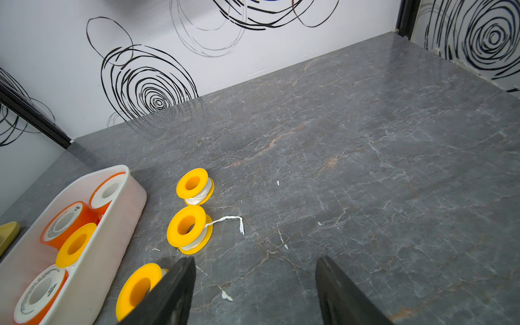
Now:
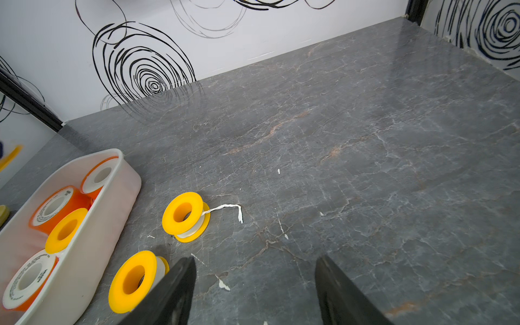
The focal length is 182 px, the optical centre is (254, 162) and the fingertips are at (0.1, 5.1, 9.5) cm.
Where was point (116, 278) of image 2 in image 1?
[123, 291]
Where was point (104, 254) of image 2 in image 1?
[111, 268]
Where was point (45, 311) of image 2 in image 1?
[55, 324]
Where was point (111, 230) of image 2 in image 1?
[118, 243]
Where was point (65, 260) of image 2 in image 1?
[75, 274]
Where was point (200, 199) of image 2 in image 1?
[203, 212]
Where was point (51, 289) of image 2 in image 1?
[62, 303]
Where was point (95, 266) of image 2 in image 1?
[102, 279]
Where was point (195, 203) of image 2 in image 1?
[198, 215]
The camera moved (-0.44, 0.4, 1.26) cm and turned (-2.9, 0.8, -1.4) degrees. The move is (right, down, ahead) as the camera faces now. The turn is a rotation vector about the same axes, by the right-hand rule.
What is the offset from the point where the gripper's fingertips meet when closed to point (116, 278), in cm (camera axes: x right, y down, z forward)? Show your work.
Same point in image 1: (123, 291)
Lens distortion: small
Corrected for the turn = (123, 291) rotated by (2.9, -0.8, 1.4) degrees = (121, 276)
Disparity in x = 121 − 116 = 5 px, too small to triangulate
Depth ≈ 21.0 cm
Right of the camera ≈ -16.0 cm
Down from the camera ≈ 12.6 cm
From the fingertips = (right, down, depth) − fingertips = (-16.0, 12.6, 21.0) − (0.1, 5.1, 9.5) = (-16.1, 7.5, 11.5) cm
Between the fingers? no
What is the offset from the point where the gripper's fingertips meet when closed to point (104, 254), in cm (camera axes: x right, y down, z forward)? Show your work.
Same point in image 1: (111, 268)
Lens distortion: small
Corrected for the turn = (111, 268) rotated by (2.9, -0.8, 1.4) degrees = (108, 254)
Disparity in x = 108 − 104 = 4 px, too small to triangulate
Depth ≈ 24.6 cm
Right of the camera ≈ -20.3 cm
Down from the camera ≈ 11.7 cm
From the fingertips = (right, down, depth) − fingertips = (-20.3, 11.7, 24.6) − (0.1, 5.1, 9.5) = (-20.4, 6.6, 15.1) cm
Between the fingers? no
